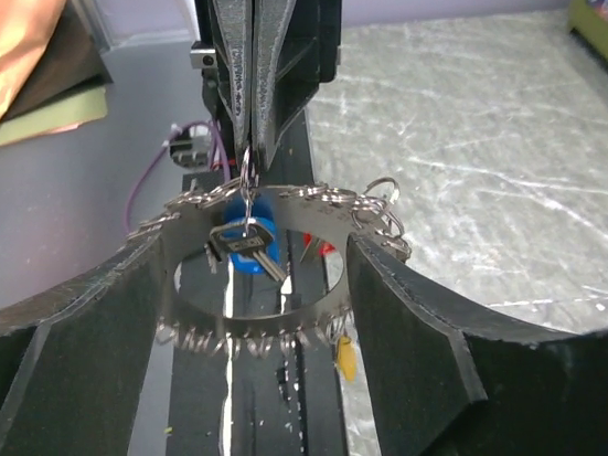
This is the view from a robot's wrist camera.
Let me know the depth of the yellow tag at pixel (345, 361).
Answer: The depth is 0.399 meters.
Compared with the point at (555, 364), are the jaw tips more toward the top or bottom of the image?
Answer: The jaw tips are nearer the top of the image than the point at (555, 364).
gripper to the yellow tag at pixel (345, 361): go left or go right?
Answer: Easy: right.
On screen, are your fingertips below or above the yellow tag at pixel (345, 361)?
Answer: In the image, the fingertips are above the yellow tag at pixel (345, 361).
